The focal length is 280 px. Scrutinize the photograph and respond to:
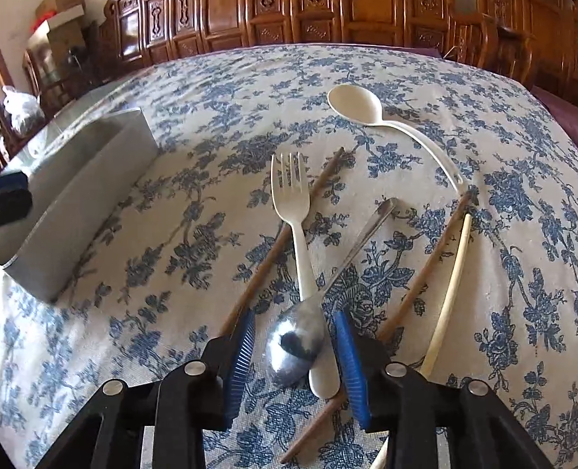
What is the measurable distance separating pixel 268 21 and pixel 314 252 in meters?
1.31

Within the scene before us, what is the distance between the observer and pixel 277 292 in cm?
15.2

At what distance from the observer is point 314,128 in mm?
261

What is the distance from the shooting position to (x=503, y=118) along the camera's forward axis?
269 millimetres

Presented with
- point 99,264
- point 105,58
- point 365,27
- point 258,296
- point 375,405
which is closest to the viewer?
point 375,405

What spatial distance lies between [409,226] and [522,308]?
0.309ft

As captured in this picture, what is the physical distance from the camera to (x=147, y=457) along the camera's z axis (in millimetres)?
95

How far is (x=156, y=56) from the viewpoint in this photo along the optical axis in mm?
1267

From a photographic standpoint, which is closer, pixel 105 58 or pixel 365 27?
pixel 365 27

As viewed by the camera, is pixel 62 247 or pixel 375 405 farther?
pixel 62 247

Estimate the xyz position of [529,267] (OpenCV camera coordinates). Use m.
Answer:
(0.163, 0.020, 0.135)

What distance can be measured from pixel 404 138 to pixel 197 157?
0.654 ft

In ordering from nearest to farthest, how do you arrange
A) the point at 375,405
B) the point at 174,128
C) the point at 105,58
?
the point at 375,405 → the point at 174,128 → the point at 105,58

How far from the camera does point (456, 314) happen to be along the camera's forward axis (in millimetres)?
128

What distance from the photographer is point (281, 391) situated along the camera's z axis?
0.12 meters

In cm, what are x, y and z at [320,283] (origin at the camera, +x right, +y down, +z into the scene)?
(1.7, 2.7, 15.2)

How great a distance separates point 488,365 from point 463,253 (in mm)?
71

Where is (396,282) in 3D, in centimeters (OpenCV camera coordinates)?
(6.0, 2.7, 14.6)

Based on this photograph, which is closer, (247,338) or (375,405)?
(375,405)

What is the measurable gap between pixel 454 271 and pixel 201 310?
0.490 feet

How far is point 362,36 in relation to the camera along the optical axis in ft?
3.06

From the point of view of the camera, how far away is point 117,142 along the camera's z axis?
210mm
